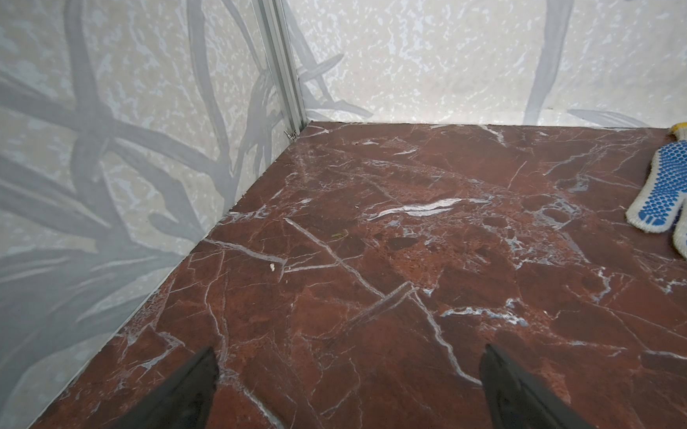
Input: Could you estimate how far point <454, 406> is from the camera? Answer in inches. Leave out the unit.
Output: 6
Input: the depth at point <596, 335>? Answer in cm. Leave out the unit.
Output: 17
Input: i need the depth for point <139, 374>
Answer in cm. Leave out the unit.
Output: 19
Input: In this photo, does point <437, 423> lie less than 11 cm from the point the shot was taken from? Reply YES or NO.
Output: NO.
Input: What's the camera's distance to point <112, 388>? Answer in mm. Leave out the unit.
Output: 190
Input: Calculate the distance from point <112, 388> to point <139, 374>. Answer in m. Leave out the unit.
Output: 0.02
